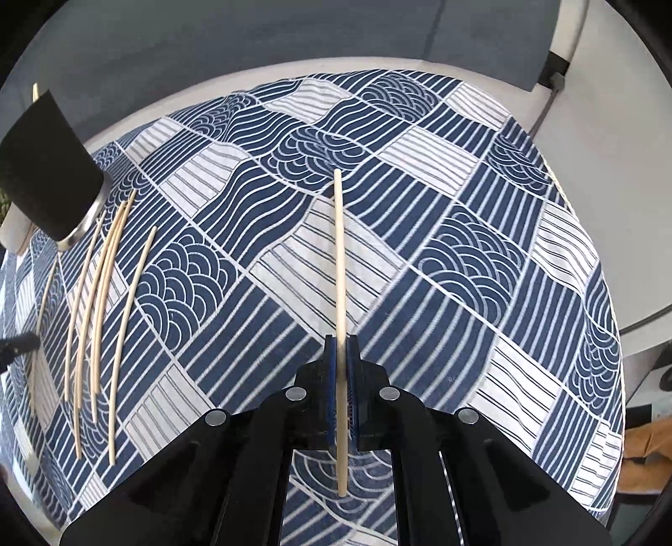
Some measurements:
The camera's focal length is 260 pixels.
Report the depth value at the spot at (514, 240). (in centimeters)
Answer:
Looks like 16.5 cm.
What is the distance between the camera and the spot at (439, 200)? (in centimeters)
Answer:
Roughly 17.9 cm.
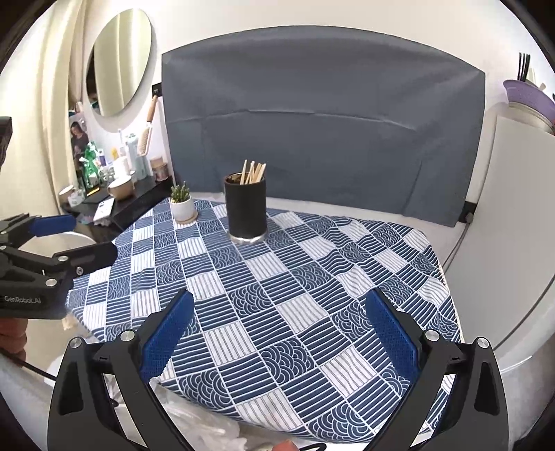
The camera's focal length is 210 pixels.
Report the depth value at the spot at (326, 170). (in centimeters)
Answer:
Looks like 66.5 cm.
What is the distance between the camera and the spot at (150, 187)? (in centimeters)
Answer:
Roughly 75.4 cm.
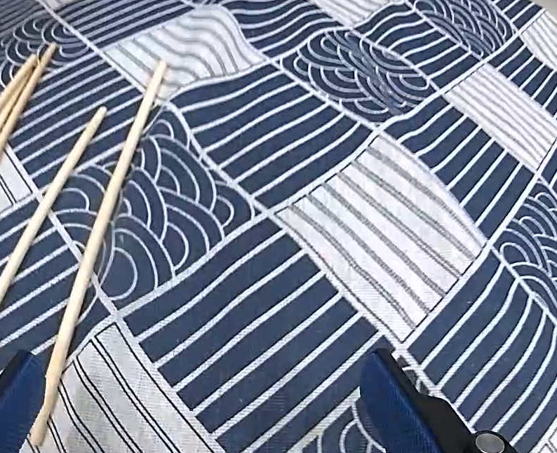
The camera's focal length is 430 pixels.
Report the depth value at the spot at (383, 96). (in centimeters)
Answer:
Looks like 23.0 cm.
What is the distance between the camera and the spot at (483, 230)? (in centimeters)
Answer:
Roughly 19.2 cm.
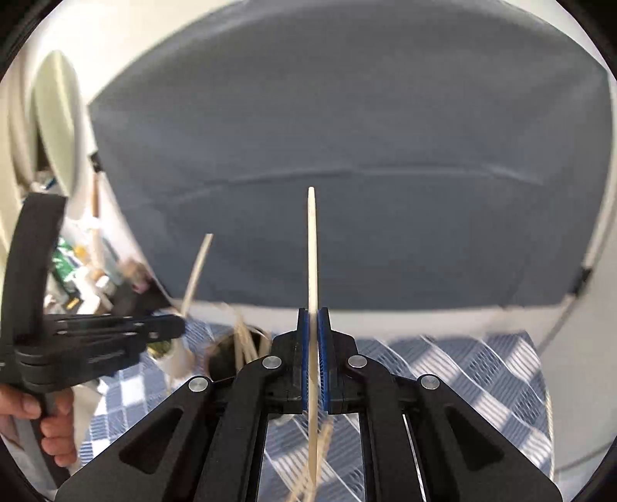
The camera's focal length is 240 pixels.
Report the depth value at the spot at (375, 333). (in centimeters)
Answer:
Looks like 45.9 cm.
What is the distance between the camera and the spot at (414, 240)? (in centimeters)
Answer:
Roughly 36.2 cm.
